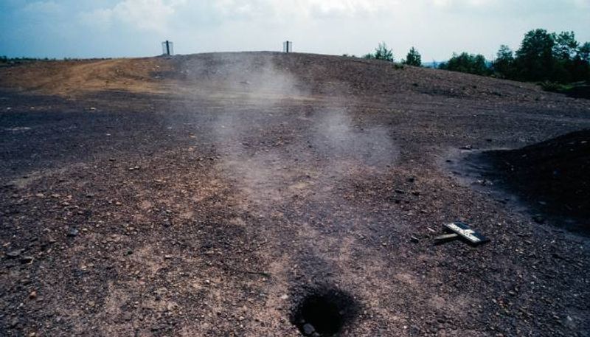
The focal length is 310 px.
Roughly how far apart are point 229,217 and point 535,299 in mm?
3298

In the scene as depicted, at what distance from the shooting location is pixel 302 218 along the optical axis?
401 cm

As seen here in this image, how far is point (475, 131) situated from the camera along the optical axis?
335 inches

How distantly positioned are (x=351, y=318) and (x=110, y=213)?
127 inches

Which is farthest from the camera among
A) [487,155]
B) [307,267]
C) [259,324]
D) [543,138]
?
[543,138]

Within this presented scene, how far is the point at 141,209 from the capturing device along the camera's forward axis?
4.07 m

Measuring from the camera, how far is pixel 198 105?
417 inches

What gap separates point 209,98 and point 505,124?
10.1 m

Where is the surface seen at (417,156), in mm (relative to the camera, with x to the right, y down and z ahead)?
(2535, -245, 6379)

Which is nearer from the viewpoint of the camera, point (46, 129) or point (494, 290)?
point (494, 290)

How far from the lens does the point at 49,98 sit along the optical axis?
10750mm

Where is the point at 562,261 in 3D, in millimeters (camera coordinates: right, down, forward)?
(2883, 1002, 3312)

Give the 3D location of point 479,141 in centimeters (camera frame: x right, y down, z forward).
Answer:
(458, -68, 764)

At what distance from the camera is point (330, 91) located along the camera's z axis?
45.9 ft

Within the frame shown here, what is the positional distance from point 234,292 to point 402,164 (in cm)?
426

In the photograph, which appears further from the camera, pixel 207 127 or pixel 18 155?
pixel 207 127

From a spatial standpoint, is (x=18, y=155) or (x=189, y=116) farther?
(x=189, y=116)

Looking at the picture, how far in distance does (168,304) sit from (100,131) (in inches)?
243

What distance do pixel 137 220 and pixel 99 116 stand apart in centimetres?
632

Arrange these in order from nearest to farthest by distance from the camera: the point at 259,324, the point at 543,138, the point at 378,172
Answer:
the point at 259,324 → the point at 378,172 → the point at 543,138

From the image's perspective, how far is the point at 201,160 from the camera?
575 cm

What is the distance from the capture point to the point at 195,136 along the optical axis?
23.6 ft

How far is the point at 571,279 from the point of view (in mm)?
3043
